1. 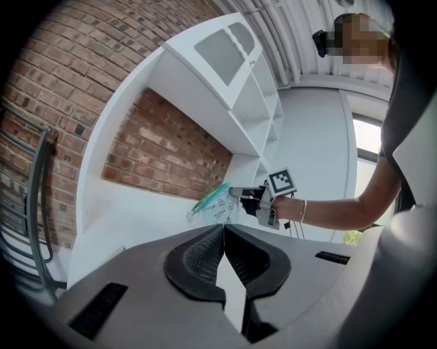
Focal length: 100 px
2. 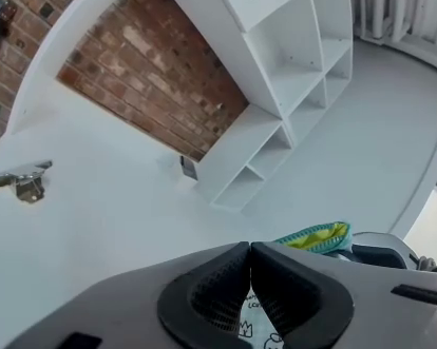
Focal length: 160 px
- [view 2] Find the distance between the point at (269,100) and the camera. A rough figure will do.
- 58 centimeters
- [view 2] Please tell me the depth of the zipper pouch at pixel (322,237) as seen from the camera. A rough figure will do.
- 10 centimeters
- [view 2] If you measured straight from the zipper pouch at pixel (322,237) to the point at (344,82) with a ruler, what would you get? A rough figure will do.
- 118 centimeters
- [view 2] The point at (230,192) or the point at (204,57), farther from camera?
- the point at (230,192)
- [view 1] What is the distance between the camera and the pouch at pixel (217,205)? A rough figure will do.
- 32 centimeters
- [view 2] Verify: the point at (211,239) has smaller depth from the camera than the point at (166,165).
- yes
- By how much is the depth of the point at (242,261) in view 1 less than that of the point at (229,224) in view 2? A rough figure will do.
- 64 centimeters
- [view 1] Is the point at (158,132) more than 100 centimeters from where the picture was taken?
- no
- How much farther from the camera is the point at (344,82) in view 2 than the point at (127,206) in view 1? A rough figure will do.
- 41 centimeters
